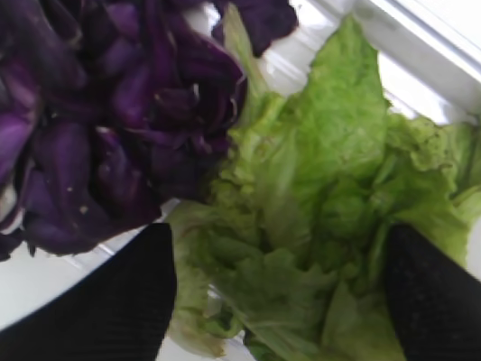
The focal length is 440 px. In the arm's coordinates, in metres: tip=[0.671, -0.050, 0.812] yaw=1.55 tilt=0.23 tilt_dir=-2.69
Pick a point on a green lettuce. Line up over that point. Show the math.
Green lettuce: pixel (325, 169)
Going straight down, the gripper lands at: (281, 258)
Offset right in the picture: about 0.011 m
Offset up in the picture: about 0.025 m
Picture right, in the arm's axes = (cos(yaw), sin(yaw)) = (cos(1.55), sin(1.55)) = (0.021, 1.000)
Picture up, in the arm's axes = (-sin(yaw), cos(yaw)) = (-1.000, 0.021)
Move = offset right * picture right + offset up * picture up = 0.011 * (0.021, 1.000) + 0.025 * (-1.000, 0.021) = (-0.025, 0.012) m
Goal = tip + move = (0.671, -0.050) + (-0.025, 0.012) = (0.646, -0.038) m
Length of the move = sqrt((-0.025)^2 + 0.012^2) = 0.028 m
Lined up to begin with (within 0.02 m)? 0.028 >= 0.02, so no
